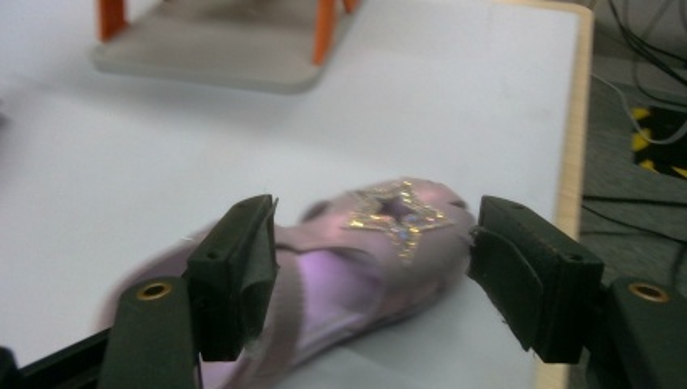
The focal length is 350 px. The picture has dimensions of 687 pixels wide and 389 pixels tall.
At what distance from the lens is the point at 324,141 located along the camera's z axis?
10.60 inches

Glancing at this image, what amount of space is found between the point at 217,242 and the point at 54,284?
0.195m

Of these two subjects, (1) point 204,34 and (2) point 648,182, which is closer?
(1) point 204,34

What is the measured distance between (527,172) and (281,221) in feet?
0.554

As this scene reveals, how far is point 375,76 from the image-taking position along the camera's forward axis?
1.054 feet

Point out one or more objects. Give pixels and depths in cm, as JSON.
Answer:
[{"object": "upright sandal", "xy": [357, 250], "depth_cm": 14.7}]

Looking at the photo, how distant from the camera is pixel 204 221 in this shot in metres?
0.227

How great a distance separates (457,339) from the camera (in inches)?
6.85

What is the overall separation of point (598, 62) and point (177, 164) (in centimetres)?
182.1

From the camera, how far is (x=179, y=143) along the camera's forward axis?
276 mm

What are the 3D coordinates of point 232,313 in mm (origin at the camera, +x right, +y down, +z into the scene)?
(-22, 23, 69)

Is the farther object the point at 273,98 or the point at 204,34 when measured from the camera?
the point at 204,34

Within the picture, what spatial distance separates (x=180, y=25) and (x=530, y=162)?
38.2 cm

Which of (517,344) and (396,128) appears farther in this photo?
(396,128)

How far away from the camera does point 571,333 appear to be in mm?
70

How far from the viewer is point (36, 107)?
315mm

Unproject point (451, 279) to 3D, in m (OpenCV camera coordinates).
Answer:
(0.051, 0.040, 0.166)

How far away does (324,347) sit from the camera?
174 millimetres
